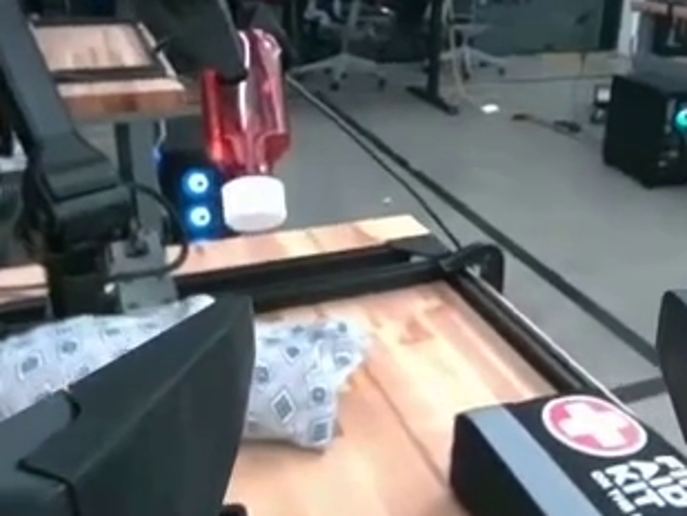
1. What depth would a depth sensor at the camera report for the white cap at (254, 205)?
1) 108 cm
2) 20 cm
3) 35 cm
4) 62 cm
3) 35 cm
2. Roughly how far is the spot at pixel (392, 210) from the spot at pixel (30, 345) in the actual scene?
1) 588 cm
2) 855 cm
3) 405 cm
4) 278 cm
4) 278 cm
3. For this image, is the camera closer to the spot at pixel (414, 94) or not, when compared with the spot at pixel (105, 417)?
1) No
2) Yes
1) No
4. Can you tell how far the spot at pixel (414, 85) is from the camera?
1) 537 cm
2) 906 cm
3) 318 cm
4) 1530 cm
1) 537 cm
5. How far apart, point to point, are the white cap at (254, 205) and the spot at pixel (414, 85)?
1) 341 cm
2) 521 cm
2) 521 cm
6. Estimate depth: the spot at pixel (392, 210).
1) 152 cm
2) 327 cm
2) 327 cm
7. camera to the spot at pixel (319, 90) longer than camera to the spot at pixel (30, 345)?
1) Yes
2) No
1) Yes
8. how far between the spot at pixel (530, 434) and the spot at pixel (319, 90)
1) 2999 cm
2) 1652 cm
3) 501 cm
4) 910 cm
3) 501 cm
